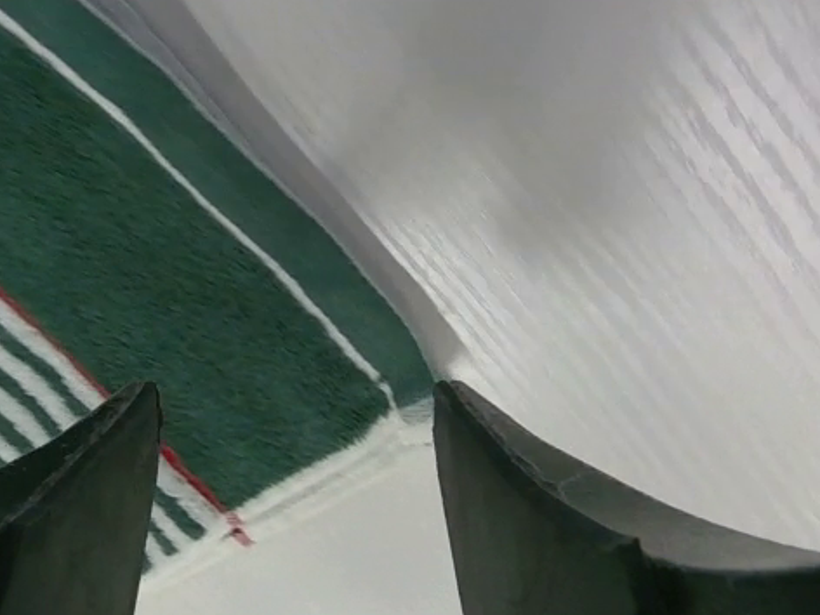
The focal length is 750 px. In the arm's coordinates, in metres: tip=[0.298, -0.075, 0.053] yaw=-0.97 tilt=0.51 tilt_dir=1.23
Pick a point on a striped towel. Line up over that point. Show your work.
Striped towel: pixel (21, 245)
Spot straight below the gripper: (353, 295)
Gap right in the picture ~ -0.095 m
Gap up in the picture ~ 0.002 m
Picture right, in the arm's axes = (cos(yaw), sin(yaw)) = (cos(-0.97), sin(-0.97)) = (0.565, -0.825)
Picture up, in the arm's axes = (-sin(yaw), cos(yaw)) = (0.825, 0.565)
Move = gap right * picture right + gap up * picture up = -0.095 * (0.565, -0.825) + 0.002 * (0.825, 0.565) = (-0.052, 0.080) m
Goal = tip + move = (0.298, -0.075) + (-0.052, 0.080) = (0.246, 0.005) m
Distance to move = sqrt((-0.052)**2 + 0.080**2) = 0.095 m
Lined up to begin with (within 0.02 m)? 0.095 >= 0.02, so no
